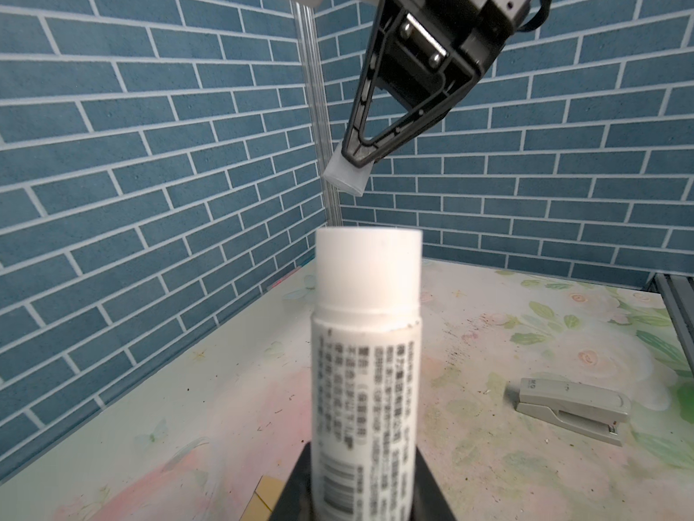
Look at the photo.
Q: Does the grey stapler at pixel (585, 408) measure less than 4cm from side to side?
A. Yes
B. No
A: B
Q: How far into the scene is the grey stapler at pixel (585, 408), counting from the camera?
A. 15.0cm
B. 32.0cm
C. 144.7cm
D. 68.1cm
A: B
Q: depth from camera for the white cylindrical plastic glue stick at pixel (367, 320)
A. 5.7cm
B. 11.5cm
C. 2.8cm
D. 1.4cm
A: A
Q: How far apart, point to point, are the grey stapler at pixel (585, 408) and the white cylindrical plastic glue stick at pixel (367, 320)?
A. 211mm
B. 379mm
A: B
